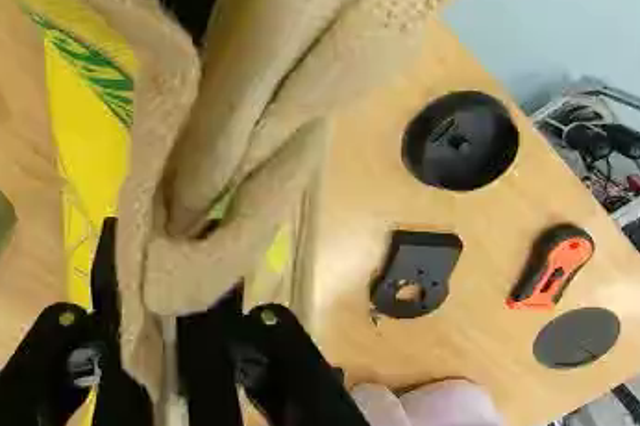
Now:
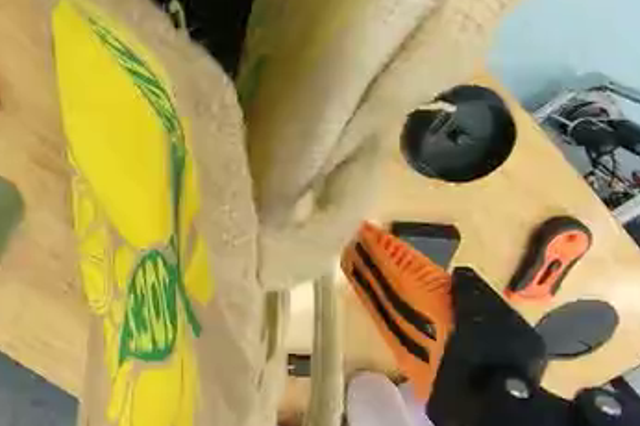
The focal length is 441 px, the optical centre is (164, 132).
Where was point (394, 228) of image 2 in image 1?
[395, 237]
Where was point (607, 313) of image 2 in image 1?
[610, 321]
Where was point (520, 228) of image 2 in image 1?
[523, 236]
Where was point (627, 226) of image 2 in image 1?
[626, 232]
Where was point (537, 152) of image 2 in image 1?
[539, 159]
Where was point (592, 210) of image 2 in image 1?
[594, 217]
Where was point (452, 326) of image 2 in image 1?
moved
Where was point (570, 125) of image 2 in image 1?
[565, 129]
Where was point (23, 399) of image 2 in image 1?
hidden
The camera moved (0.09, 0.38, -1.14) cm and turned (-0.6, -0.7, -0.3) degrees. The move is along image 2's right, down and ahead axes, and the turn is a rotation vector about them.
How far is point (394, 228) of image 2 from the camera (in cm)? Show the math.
In image 1: (395, 237)
Lens distortion: small
Without the rotation = (395, 237) rotated by (0.6, 0.7, 0.3) degrees = (401, 234)
Parallax in x = 401 − 394 = 7 px, too small to triangulate
Depth ≈ 44.2 cm
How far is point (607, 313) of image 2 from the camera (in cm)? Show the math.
In image 1: (610, 321)
Lens distortion: too large to triangulate
Depth ≈ 47.9 cm
